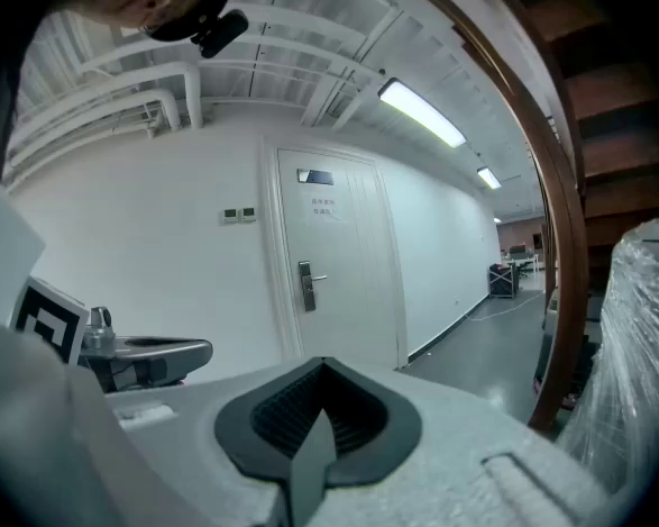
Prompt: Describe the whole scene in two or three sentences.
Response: A white surface and a dark gripper part fill the foreground, with a closed door and white walls behind them. Pipes and bright lights run along the ceiling, and a corridor with a grey floor leads towards a work area at the back right. A curved brown frame and something wrapped in clear plastic stand on the right side.

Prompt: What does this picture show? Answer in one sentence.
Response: It is a wide-angle view of an indoor space with a closed white door in a white wall, a corridor leading off to the right, and part of a gripper in the foreground.

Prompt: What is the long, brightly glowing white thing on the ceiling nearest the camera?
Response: It is a ceiling light.

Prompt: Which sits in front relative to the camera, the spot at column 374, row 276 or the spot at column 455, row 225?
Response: The spot at column 374, row 276 is the nearer one.

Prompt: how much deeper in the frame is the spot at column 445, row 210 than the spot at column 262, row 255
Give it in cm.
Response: 101 centimeters farther.

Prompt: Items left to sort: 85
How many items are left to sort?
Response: There are 85 items left to sort.

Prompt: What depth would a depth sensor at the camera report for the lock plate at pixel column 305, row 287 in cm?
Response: It's 108 centimeters away.

